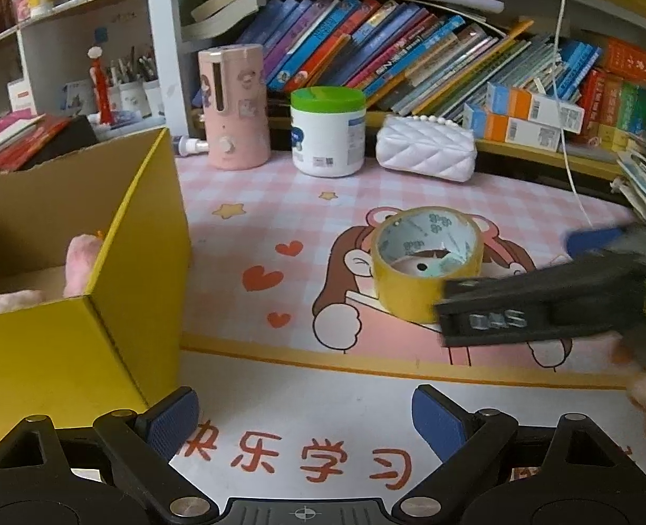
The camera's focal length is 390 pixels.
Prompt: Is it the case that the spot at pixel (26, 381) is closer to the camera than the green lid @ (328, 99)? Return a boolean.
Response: True

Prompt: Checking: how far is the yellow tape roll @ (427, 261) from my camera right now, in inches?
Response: ~13.0 in.

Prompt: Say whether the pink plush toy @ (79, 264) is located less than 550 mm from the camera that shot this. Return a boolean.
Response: True

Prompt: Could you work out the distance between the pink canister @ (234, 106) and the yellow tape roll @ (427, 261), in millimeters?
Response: ~305 mm.

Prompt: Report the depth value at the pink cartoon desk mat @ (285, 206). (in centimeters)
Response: ~42.5 cm.

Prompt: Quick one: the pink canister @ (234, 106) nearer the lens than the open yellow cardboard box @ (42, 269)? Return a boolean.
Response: False

